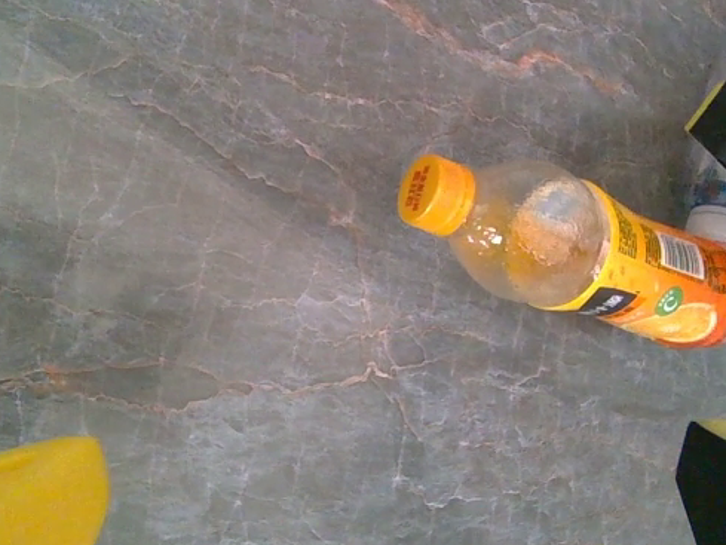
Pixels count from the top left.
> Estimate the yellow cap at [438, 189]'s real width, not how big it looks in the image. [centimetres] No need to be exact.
3 centimetres
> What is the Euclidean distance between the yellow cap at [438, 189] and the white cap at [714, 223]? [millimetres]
210 millimetres
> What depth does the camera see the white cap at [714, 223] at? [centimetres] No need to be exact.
34 centimetres
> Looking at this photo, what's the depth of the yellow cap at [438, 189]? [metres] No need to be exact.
0.22 metres
